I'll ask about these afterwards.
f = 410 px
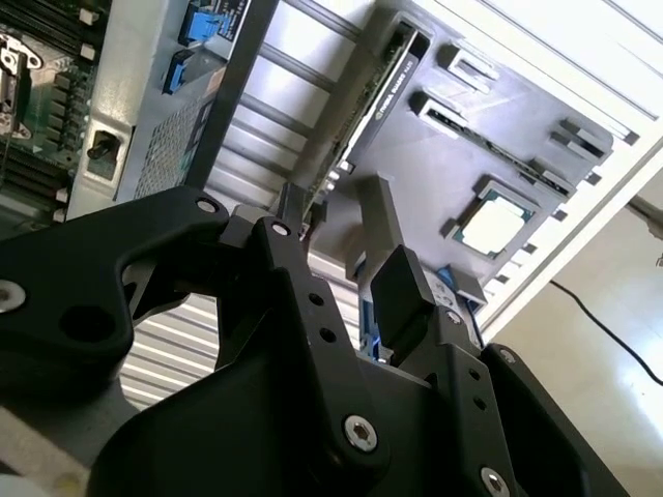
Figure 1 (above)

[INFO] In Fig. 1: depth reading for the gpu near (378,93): 9.3 inches
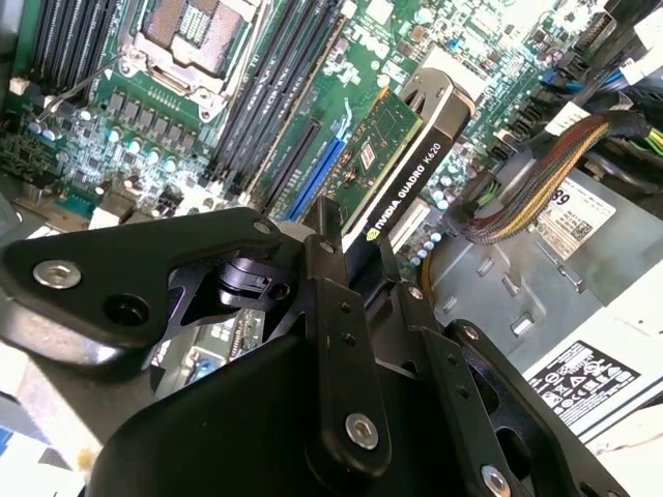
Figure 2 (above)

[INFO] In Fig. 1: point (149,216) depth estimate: 3.6 inches
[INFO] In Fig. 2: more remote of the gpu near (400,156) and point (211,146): point (211,146)
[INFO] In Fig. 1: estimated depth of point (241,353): 3.4 inches
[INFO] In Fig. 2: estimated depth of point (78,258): 2.8 inches
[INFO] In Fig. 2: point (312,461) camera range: 2.4 inches
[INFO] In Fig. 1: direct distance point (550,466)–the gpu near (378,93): 8.0 inches
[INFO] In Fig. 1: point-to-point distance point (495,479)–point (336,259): 12.5 inches
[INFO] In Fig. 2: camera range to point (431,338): 3.9 inches
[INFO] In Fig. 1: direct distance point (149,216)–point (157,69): 3.5 inches
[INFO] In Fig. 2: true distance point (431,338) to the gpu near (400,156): 2.1 inches
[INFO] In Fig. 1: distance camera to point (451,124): 11.6 inches
